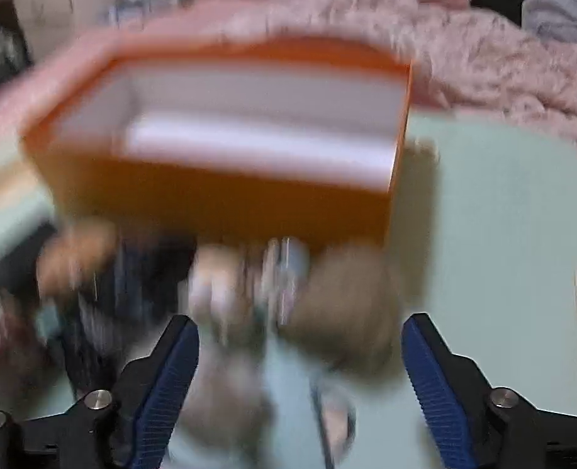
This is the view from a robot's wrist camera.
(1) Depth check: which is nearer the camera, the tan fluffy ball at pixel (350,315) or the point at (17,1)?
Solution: The tan fluffy ball at pixel (350,315)
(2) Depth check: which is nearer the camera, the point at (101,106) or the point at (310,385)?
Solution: The point at (310,385)
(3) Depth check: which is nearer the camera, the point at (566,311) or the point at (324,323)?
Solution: The point at (324,323)
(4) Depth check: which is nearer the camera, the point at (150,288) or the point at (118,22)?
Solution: The point at (150,288)
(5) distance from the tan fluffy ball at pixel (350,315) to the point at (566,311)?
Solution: Approximately 0.136 metres
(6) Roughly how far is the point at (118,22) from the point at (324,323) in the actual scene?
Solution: Approximately 1.496 metres
